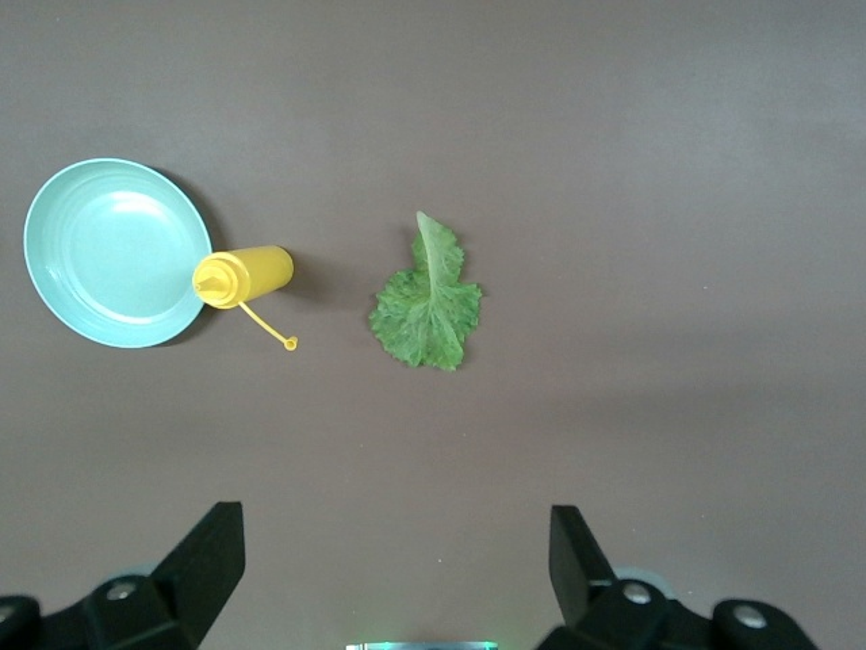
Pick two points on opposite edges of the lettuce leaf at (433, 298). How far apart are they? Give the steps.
Real size ~ 13.9 cm
Edge pixels: (403, 360), (459, 247)
Size in the image = sqrt((459 - 403)**2 + (360 - 247)**2) = 126 px
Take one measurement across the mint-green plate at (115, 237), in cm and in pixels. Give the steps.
Real size ~ 19.7 cm
Edge pixels: (100, 342), (131, 163)
Size in the image = sqrt((131 - 100)**2 + (342 - 163)**2) = 182 px
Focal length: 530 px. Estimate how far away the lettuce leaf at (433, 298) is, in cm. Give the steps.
Depth = focal length * real size / size in the image = 530 * 13.9 / 126 = 58.5 cm
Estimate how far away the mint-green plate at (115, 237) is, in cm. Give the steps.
Depth = focal length * real size / size in the image = 530 * 19.7 / 182 = 57.4 cm
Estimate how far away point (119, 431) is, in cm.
61.6
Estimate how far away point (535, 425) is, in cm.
60.7
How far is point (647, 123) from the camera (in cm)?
53.8
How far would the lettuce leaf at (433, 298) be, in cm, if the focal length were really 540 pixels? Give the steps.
Depth = focal length * real size / size in the image = 540 * 13.9 / 126 = 59.6 cm
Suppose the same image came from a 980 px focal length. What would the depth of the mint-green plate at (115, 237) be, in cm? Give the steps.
Depth = focal length * real size / size in the image = 980 * 19.7 / 182 = 106.1 cm
